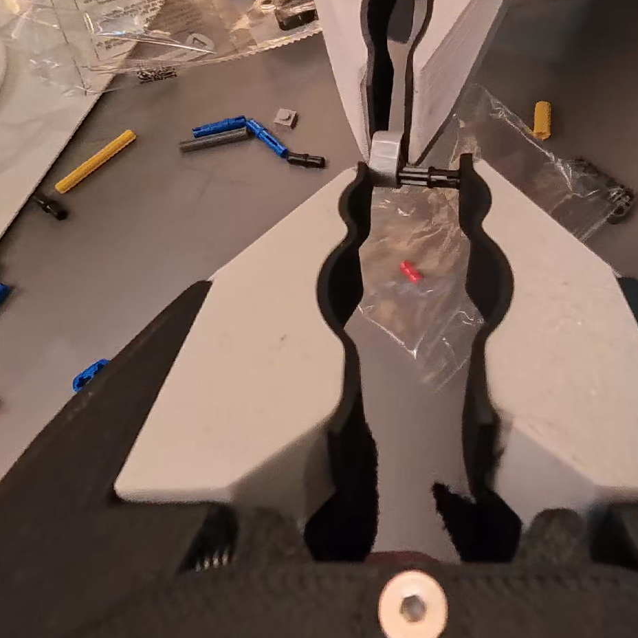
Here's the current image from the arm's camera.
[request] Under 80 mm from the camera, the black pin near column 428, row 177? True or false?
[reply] False
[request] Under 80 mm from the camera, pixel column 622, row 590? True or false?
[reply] True
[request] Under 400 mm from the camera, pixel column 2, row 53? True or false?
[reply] True
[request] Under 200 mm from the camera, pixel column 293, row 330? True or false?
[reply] True
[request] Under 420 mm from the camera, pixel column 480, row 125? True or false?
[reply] True
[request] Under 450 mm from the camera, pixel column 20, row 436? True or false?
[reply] True
